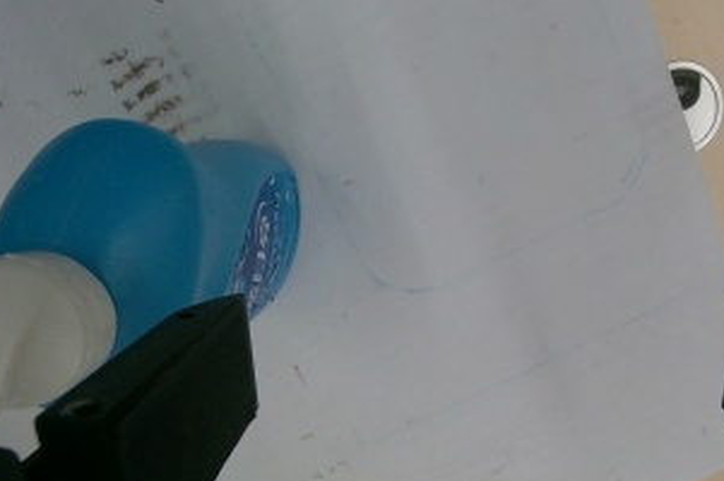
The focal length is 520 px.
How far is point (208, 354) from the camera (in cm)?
7.9
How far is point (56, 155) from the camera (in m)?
0.131
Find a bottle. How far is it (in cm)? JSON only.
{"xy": [147, 222], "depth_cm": 13.2}
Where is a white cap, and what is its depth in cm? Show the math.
Position in the image: (22, 304)
Opposite edges: (24, 253), (24, 405)
Size in pixels = 405 - 253 = 152 px
Physical size: about 3.1 cm
Depth = focal length * physical size / size in pixels = 520 * 3.1 / 152 = 10.6 cm
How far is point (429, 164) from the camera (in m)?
0.291
